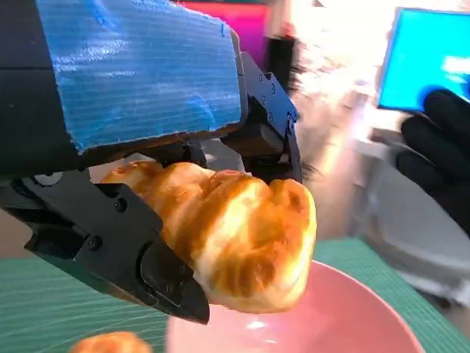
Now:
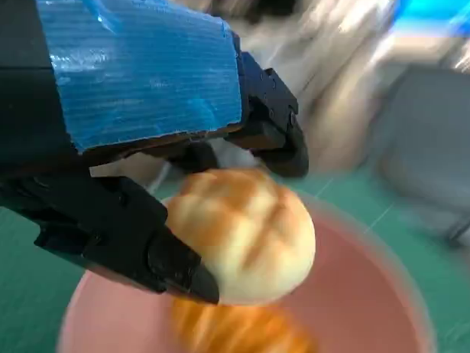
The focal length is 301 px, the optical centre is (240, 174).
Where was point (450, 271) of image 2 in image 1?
[440, 329]
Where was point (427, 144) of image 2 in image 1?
[407, 215]
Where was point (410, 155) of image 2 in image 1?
[392, 224]
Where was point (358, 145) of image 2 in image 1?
[342, 212]
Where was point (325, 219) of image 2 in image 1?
[340, 280]
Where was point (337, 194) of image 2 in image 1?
[338, 260]
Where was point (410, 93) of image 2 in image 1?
[389, 170]
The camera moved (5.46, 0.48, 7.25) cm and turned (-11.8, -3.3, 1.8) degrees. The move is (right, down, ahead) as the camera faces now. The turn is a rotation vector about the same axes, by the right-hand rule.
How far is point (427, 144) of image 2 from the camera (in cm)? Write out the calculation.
Same point in image 1: (407, 215)
Lens distortion: small
Without the rotation = (407, 215) rotated by (11.8, 3.3, -1.8) degrees = (430, 147)
Parallax in x = 430 − 427 = 3 px, too small to triangulate
Depth by eye ≈ 87.6 cm
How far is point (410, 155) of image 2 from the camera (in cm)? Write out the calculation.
Same point in image 1: (392, 224)
Lens distortion: small
Without the rotation = (392, 224) rotated by (11.8, 3.3, -1.8) degrees = (413, 157)
Parallax in x = 413 − 410 = 3 px, too small to triangulate
Depth by eye ≈ 91.7 cm
